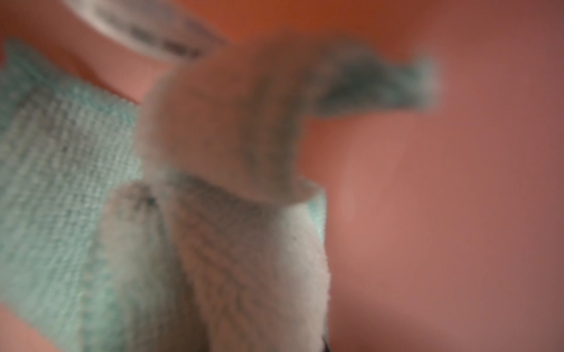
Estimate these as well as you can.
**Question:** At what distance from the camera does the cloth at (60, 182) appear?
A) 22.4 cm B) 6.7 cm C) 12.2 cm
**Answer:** B) 6.7 cm

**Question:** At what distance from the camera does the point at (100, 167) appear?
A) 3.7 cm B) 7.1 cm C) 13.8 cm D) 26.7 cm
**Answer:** B) 7.1 cm

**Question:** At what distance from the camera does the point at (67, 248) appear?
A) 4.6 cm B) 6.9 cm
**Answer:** B) 6.9 cm

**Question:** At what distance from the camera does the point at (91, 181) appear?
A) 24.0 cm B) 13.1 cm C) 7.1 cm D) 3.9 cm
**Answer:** C) 7.1 cm

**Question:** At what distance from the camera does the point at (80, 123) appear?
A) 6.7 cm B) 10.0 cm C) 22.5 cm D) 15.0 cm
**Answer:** A) 6.7 cm

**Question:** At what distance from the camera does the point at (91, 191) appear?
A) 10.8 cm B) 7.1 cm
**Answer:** B) 7.1 cm

